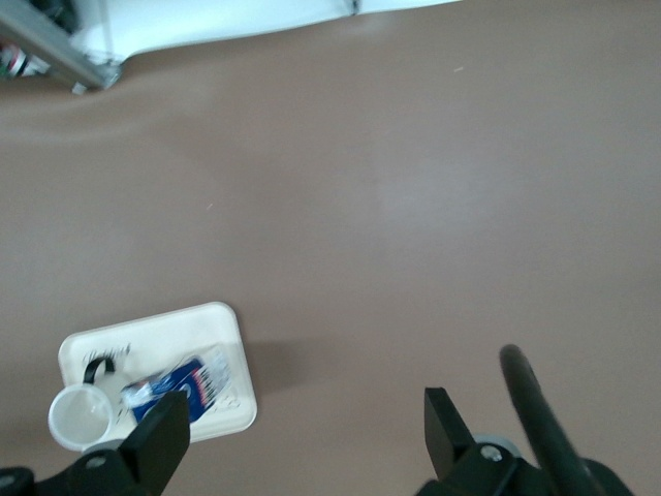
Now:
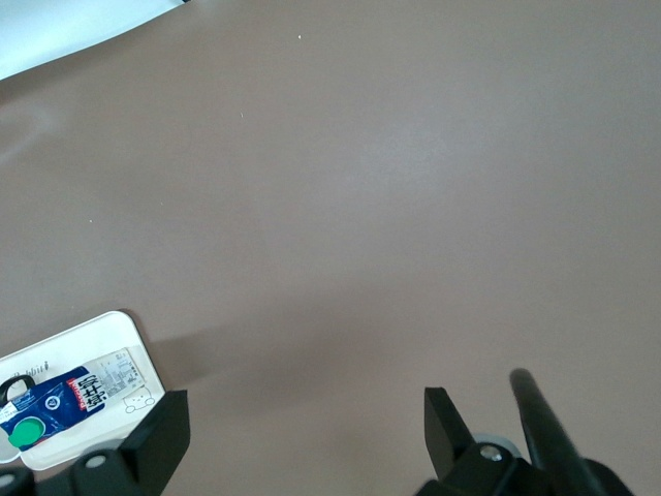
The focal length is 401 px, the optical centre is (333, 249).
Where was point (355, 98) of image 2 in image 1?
[499, 136]
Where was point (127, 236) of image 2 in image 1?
[245, 228]
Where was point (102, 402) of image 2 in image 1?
[214, 398]
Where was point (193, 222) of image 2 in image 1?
[318, 227]
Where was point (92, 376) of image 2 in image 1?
[205, 370]
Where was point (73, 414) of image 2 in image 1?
[197, 408]
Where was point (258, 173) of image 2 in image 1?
[393, 189]
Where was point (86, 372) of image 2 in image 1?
[201, 365]
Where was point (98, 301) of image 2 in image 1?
[200, 290]
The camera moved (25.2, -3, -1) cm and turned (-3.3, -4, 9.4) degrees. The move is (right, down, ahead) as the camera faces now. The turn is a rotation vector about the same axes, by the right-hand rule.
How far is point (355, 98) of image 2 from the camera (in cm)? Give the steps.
Match in image 1: (499, 136)
Lens distortion: small
Corrected for the turn = (499, 136) rotated by (3.3, 4, -9.4) degrees = (513, 77)
Parallax in x = 513 - 355 = 158 px
Pixels from centre = 513 - 333 = 180 px
Depth = (focal length · move right - pixels from centre · move ahead) / parallax = (401 · 25.2 - 180 · (-1)) / 158 = (10105.2 - (-180)) / 158 = 10285.2 / 158 = 65.1 cm
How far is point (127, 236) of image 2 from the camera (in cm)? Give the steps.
Match in image 1: (245, 228)
Lens distortion: small
Corrected for the turn = (245, 228) rotated by (3.3, 4, -9.4) degrees = (269, 218)
Parallax in x = 269 - 127 = 142 px
Pixels from centre = 269 - 333 = -64 px
Depth = (focal length · move right - pixels from centre · move ahead) / parallax = (401 · 25.2 - (-64) · (-1)) / 142 = (10105.2 - 64) / 142 = 10041.2 / 142 = 70.7 cm
